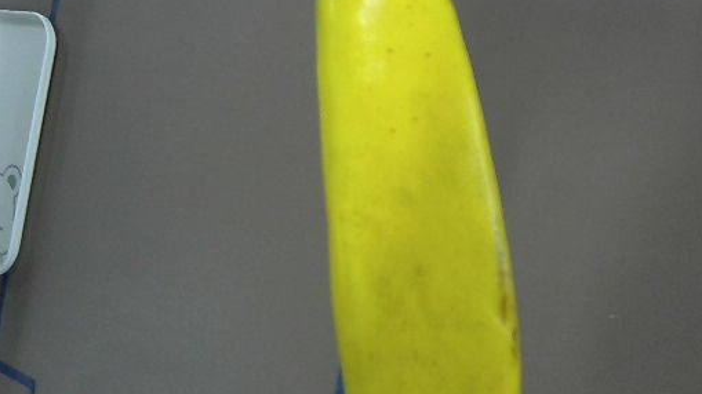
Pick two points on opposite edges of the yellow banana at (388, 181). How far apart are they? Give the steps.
Real size ≈ 3.4 cm
Opposite edges: (325, 187), (494, 173)
Size in the image = √((494 − 325)² + (187 − 173)²) = 170 px
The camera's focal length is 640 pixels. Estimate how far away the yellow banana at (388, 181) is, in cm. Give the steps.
Depth = focal length × real size ÷ size in the image = 640 × 3.4 ÷ 170 = 12.8 cm
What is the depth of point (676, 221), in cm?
35.1
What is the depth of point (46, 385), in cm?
59.1
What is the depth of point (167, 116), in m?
0.553
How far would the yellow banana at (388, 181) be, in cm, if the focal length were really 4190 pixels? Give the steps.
Depth = focal length × real size ÷ size in the image = 4190 × 3.4 ÷ 170 = 83.8 cm
